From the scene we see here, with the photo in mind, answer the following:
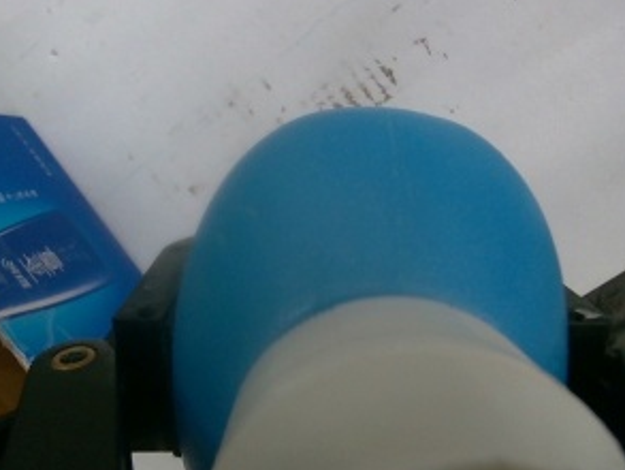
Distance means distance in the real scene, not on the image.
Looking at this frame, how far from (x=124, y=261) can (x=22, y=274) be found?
11.5 centimetres

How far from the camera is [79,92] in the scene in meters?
0.367

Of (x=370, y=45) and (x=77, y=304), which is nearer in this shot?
(x=77, y=304)

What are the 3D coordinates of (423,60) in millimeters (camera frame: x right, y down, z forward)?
(85, -133, 360)

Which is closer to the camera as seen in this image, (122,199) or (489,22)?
(489,22)

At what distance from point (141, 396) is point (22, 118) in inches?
14.44

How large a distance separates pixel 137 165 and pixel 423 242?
34.2 cm

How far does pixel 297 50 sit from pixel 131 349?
32.0cm

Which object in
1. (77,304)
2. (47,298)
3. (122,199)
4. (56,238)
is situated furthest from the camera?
(122,199)

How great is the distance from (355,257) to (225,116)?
0.315m

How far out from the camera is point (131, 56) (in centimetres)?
36.2

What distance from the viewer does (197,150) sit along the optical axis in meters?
0.374

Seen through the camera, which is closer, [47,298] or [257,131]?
[47,298]

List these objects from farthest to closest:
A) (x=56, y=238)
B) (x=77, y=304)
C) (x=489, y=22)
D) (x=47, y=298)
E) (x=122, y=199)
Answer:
(x=122, y=199), (x=489, y=22), (x=56, y=238), (x=77, y=304), (x=47, y=298)

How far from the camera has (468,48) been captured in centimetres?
35.8

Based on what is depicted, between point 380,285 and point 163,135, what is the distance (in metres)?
0.336

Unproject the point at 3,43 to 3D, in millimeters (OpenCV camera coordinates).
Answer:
(-251, -155, 361)

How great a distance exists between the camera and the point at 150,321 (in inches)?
3.37

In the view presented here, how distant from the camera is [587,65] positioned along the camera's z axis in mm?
359

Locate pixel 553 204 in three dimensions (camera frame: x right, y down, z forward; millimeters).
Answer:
(192, -25, 379)

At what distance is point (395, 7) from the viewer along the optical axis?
353mm

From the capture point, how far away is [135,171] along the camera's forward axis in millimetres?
378

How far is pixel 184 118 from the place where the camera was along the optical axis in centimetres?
37.0
